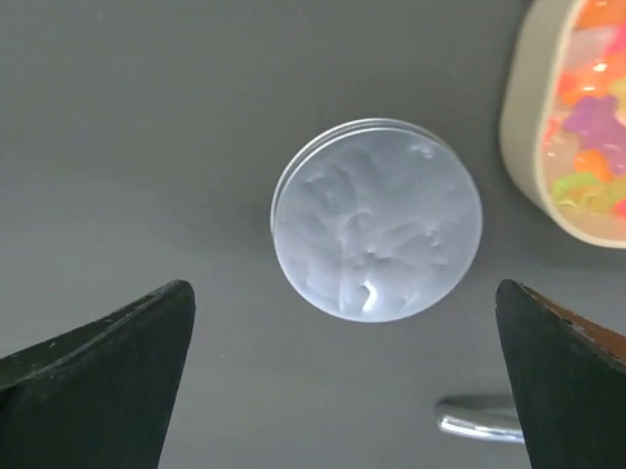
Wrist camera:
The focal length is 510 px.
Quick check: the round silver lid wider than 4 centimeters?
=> Yes.
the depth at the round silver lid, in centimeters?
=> About 20.3 centimeters.
